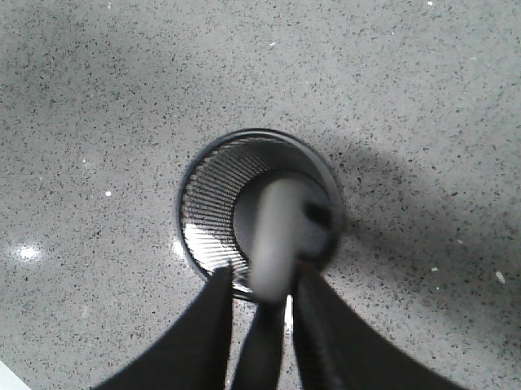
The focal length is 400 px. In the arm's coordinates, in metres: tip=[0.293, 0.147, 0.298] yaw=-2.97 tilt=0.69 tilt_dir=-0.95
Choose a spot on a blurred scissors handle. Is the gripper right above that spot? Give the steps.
Blurred scissors handle: pixel (278, 235)
Spot straight below the gripper: (265, 294)
Error right in the picture: about 0.006 m
Error up in the picture: about 0.016 m
Picture right, in the arm's axes = (cos(yaw), sin(yaw)) = (cos(-2.97), sin(-2.97)) = (-0.985, -0.171)
Picture up, in the arm's axes = (-sin(yaw), cos(yaw)) = (0.171, -0.985)
Move = error right * picture right + error up * picture up = 0.006 * (-0.985, -0.171) + 0.016 * (0.171, -0.985) = (-0.003, -0.017) m
New position = tip + move = (0.293, 0.147) + (-0.003, -0.017) = (0.290, 0.130) m
Distance to move = sqrt((-0.003)^2 + (-0.017)^2) = 0.017 m
Lined up (within 0.02 m)? 0.017 < 0.02, so yes
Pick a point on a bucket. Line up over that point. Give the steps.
Bucket: pixel (212, 211)
Spot straight below the gripper: (265, 294)
Error right in the picture: about -0.077 m
Error up in the picture: about 0.051 m
Picture right, in the arm's axes = (cos(yaw), sin(yaw)) = (cos(-2.97), sin(-2.97)) = (-0.985, -0.171)
Picture up, in the arm's axes = (-sin(yaw), cos(yaw)) = (0.171, -0.985)
Move = error right * picture right + error up * picture up = -0.077 * (-0.985, -0.171) + 0.051 * (0.171, -0.985) = (0.085, -0.037) m
New position = tip + move = (0.293, 0.147) + (0.085, -0.037) = (0.378, 0.110) m
Distance to move = sqrt(0.085^2 + (-0.037)^2) = 0.093 m
Lined up before moving (within 0.02 m)? 0.093 >= 0.02, so no
